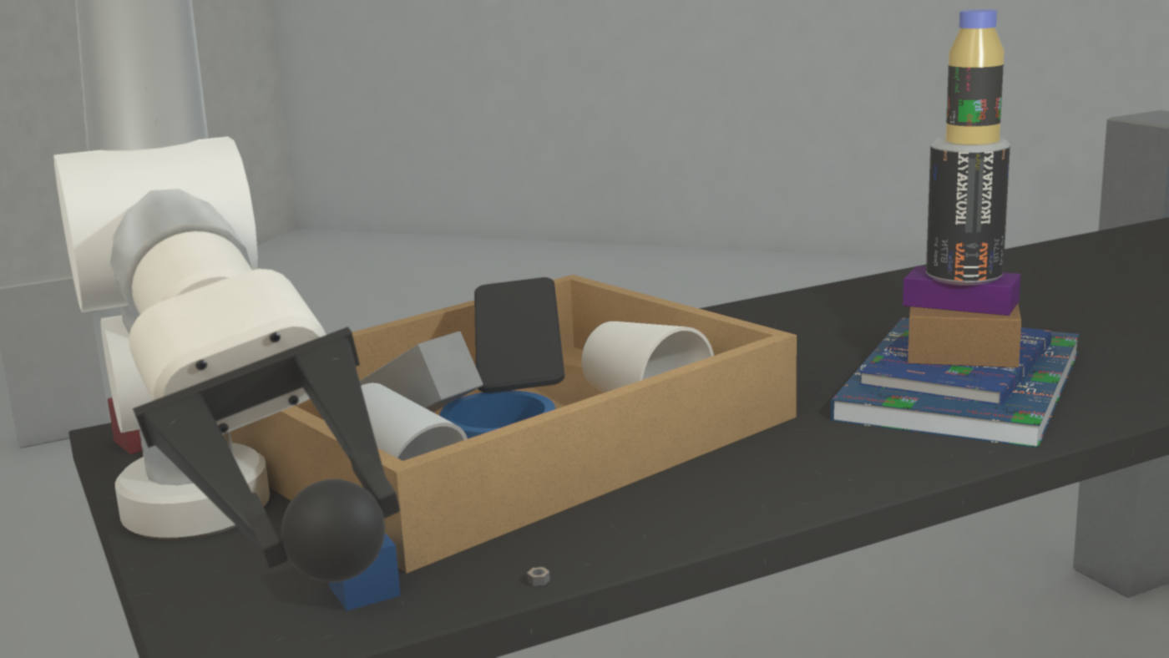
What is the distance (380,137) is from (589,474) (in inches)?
163.86

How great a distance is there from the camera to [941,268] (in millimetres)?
1135

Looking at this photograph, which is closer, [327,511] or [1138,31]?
[327,511]

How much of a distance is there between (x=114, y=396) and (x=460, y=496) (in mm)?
269

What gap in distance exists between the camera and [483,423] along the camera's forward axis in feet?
3.534

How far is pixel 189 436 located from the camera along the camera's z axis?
0.550 meters

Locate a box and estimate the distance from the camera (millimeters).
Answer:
(961, 296), 1144 millimeters

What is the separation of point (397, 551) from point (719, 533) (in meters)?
0.226

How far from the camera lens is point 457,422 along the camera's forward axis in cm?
105.7

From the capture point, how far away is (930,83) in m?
4.187

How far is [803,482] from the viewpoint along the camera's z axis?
100.3cm

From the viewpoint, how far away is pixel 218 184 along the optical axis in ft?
2.261

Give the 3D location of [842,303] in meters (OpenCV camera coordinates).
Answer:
(0.288, -0.028, 1.449)

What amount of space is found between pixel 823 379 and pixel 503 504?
0.408m

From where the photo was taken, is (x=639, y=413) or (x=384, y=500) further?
(x=639, y=413)

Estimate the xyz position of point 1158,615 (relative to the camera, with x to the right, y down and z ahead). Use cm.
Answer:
(94.8, 47.3, 214.9)

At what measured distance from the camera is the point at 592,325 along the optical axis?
4.273ft

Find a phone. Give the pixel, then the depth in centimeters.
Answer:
(518, 335), 112.3 centimeters

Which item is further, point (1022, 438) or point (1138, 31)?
point (1138, 31)
